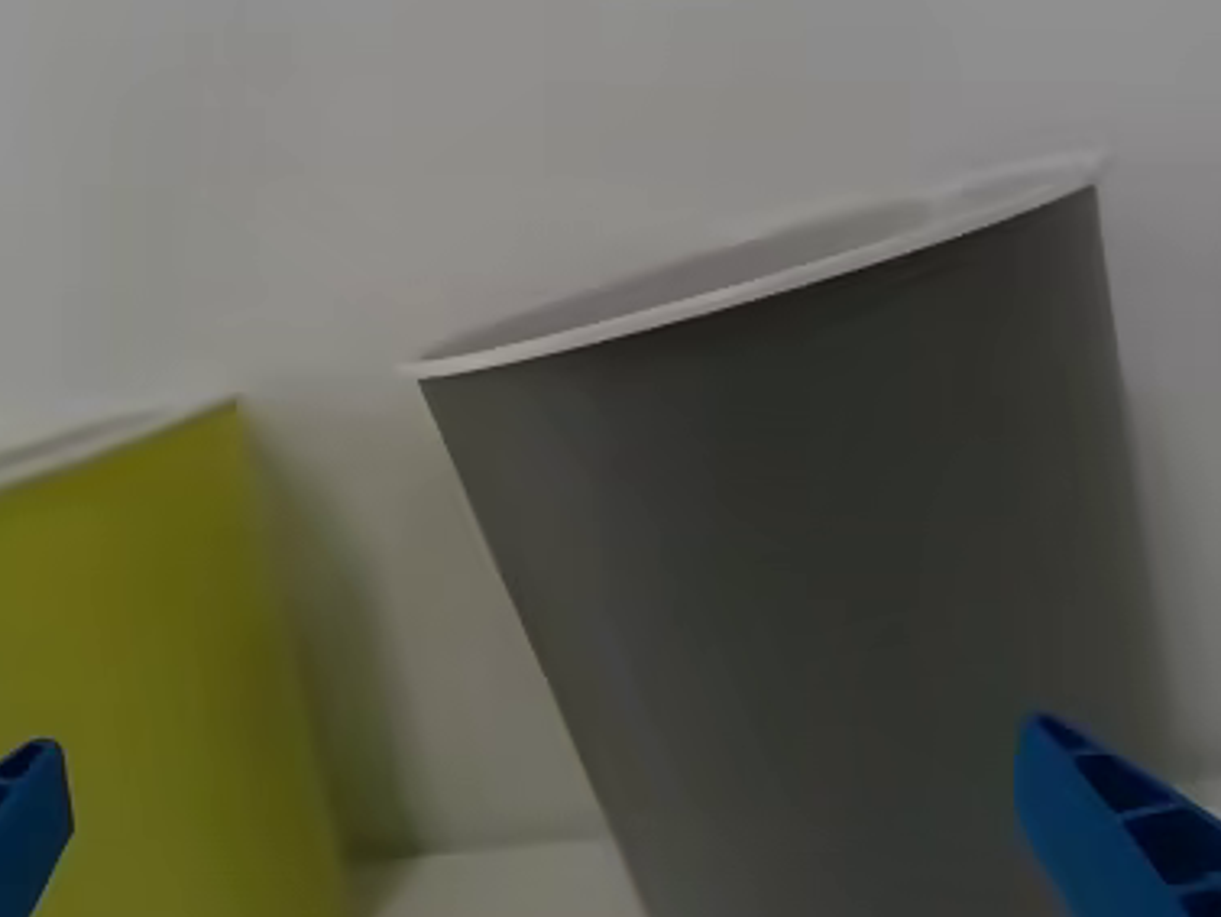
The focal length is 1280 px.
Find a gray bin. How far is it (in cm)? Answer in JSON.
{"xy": [798, 581], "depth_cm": 30.4}
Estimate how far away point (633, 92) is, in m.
0.467
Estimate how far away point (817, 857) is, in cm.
32.4
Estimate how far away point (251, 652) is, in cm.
47.0
